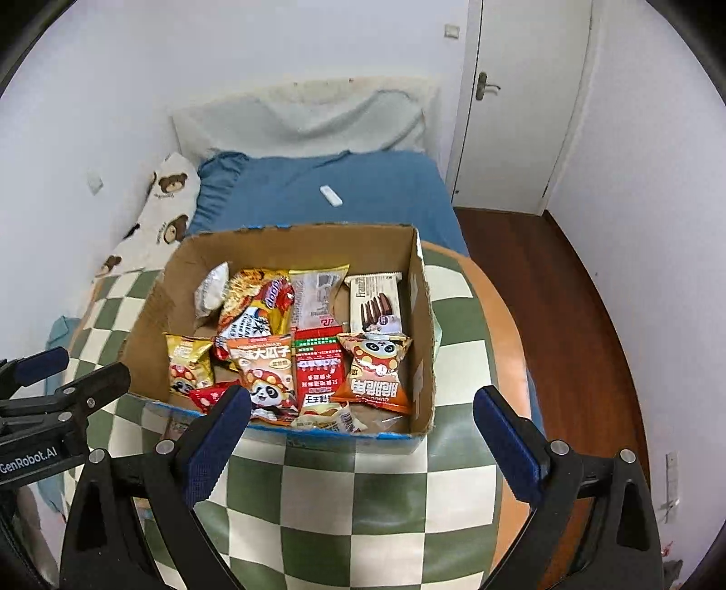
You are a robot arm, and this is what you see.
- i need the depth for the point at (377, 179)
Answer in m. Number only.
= 1.20
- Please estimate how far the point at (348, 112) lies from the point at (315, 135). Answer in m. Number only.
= 0.22
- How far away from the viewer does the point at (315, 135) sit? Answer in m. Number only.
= 1.29
